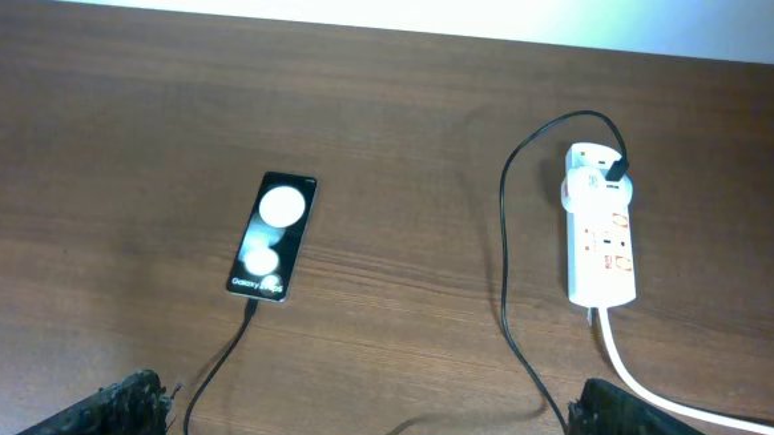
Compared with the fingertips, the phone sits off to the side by 12.9 centimeters left.
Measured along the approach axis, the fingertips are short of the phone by 38.1 centimeters.
